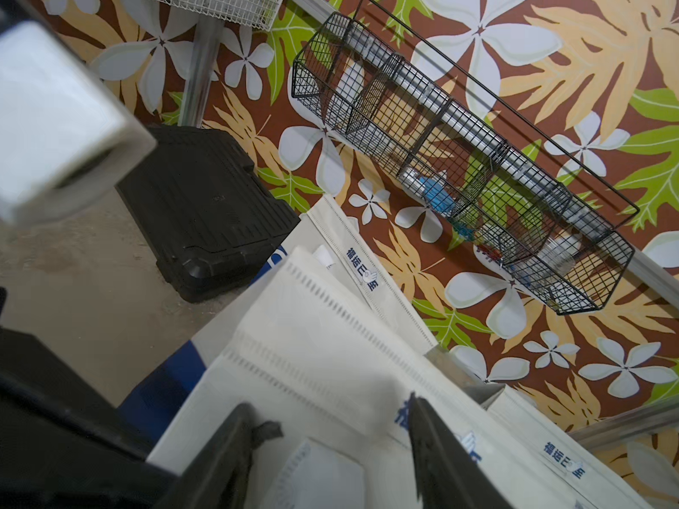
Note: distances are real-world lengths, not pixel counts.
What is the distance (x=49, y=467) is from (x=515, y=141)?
0.63 metres

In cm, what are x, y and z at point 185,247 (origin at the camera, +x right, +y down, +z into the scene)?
(-22.8, -1.0, 42.0)

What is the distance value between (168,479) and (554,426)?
348mm

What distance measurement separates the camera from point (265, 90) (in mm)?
643

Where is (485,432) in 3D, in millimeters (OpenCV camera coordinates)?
(65, 75, 132)

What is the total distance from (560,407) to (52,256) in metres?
1.03

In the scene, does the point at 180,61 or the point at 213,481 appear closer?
the point at 213,481

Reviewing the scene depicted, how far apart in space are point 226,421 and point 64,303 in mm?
432

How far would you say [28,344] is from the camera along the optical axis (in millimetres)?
83

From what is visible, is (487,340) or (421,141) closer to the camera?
(421,141)

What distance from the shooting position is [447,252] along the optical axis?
0.65m

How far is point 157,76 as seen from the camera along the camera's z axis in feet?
1.95

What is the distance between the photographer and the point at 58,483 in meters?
0.06

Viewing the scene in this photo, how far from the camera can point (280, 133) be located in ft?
2.21

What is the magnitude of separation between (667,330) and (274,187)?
84.9 centimetres

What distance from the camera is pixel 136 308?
1.325 feet

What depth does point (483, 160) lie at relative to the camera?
0.54 m

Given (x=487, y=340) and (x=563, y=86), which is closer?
(x=563, y=86)

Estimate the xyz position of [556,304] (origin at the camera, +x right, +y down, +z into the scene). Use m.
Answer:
(0.334, 0.072, 0.456)

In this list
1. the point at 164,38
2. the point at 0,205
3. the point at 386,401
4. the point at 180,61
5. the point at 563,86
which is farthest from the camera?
the point at 180,61

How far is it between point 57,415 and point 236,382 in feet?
0.15

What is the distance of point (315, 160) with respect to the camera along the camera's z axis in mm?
670

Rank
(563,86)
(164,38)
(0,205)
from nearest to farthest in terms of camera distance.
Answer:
(0,205) < (563,86) < (164,38)
